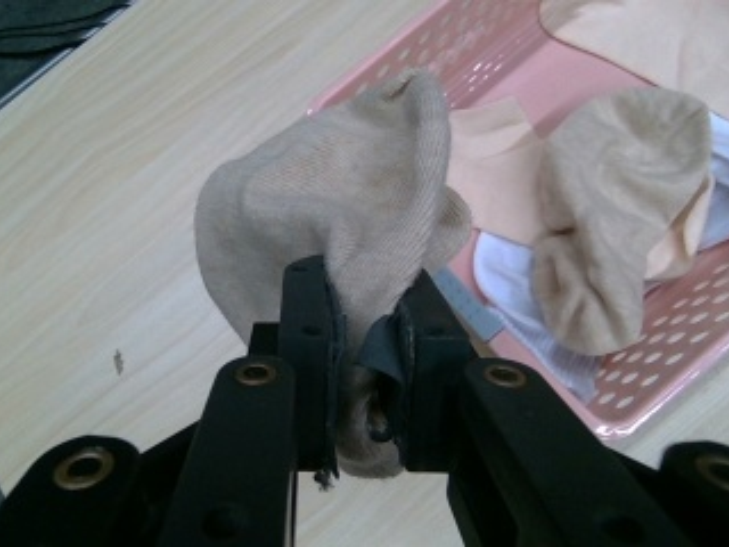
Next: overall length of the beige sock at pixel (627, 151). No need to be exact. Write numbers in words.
One hundred forty-eight millimetres
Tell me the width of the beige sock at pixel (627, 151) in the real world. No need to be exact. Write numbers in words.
Seventy millimetres
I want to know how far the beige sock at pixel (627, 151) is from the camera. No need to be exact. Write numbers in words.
Two hundred eighty-one millimetres
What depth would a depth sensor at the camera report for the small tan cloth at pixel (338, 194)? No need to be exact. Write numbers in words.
One hundred twenty-six millimetres
